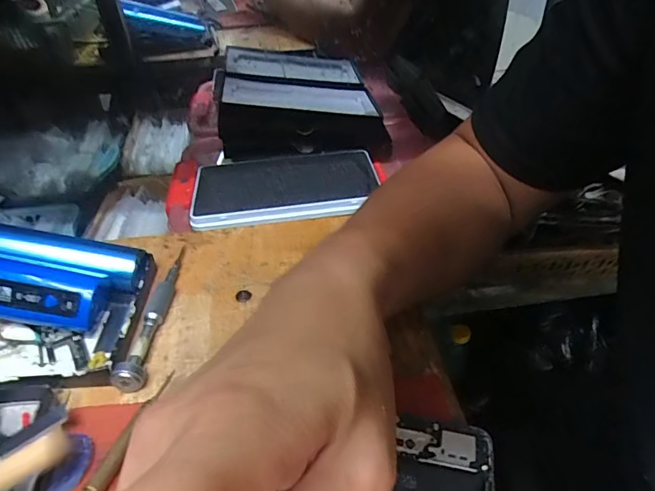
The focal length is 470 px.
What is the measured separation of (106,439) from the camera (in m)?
0.241

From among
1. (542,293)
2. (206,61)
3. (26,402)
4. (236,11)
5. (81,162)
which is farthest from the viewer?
(236,11)

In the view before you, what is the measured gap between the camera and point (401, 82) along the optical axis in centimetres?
56.6

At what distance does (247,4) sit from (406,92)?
0.468m

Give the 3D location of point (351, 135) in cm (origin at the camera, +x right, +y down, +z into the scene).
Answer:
(2.6, -11.5, 48.9)

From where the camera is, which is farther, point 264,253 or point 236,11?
point 236,11

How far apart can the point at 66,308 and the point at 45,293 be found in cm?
1.4

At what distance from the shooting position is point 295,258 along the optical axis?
0.357m

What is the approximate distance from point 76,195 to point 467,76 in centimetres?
51.5

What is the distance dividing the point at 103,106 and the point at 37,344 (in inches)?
23.42

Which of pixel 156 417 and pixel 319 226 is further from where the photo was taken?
pixel 319 226

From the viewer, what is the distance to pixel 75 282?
0.924 feet

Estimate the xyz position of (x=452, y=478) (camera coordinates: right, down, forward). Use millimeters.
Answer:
(56, 105, 210)

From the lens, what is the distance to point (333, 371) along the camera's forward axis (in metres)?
0.135

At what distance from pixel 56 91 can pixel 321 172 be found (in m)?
0.497

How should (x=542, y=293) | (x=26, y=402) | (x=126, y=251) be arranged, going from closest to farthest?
1. (x=26, y=402)
2. (x=126, y=251)
3. (x=542, y=293)

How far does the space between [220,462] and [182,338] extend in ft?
0.679

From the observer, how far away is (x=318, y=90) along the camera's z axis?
542 mm

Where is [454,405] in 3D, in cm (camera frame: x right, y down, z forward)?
(6.7, 8.5, 24.7)

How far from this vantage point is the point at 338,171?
48.7 cm

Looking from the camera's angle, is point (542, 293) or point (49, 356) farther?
point (542, 293)

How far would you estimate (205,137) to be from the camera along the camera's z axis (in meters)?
0.560

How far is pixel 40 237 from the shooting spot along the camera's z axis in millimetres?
305
